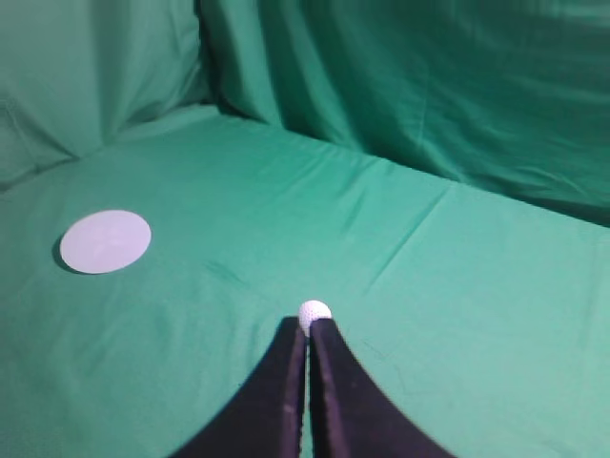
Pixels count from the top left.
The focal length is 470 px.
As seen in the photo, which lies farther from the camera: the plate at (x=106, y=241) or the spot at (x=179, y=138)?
the spot at (x=179, y=138)
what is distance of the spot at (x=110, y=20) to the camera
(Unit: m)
approx. 0.747 m
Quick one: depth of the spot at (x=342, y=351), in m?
approx. 0.096 m
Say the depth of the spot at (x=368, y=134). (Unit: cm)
approx. 80.9 cm
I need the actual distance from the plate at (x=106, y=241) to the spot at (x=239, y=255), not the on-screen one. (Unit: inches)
approx. 7.3 in
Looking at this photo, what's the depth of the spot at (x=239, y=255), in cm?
approx. 63.2 cm
